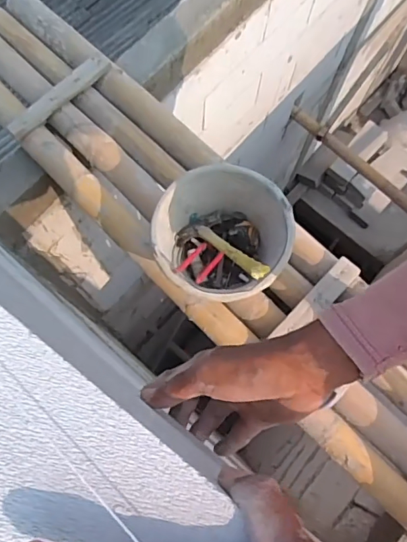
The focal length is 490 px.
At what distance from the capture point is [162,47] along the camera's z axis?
3.976 ft

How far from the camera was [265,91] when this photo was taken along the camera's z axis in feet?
6.195

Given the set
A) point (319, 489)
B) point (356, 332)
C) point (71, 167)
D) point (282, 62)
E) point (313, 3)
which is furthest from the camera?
point (282, 62)

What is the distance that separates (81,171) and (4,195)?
19.4cm

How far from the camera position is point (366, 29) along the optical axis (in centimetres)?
242.1

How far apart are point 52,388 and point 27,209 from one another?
3.184ft

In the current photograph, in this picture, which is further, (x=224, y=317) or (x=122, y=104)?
(x=122, y=104)

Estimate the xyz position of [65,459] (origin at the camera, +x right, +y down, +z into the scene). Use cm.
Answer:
(-7.2, 9.8, 25.3)

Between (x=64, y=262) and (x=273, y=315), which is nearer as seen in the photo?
(x=273, y=315)

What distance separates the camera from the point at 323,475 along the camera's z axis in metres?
1.509

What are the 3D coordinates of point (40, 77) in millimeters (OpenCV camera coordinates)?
(-381, -451, 1146)

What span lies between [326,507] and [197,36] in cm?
137.4

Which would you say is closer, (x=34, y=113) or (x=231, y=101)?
(x=34, y=113)

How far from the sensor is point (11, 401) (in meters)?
0.260

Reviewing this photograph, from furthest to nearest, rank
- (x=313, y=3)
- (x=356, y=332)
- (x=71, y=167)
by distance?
(x=313, y=3)
(x=71, y=167)
(x=356, y=332)

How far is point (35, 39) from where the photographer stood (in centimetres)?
116.6

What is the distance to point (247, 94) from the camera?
1779 millimetres

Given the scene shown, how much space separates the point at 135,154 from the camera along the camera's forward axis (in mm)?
1087

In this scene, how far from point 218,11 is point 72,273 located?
90.9cm

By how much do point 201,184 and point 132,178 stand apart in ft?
0.785

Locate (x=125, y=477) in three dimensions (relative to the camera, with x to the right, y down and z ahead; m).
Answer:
(-0.040, 0.107, 0.252)

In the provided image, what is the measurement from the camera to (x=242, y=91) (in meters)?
1.708

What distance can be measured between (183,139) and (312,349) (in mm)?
819
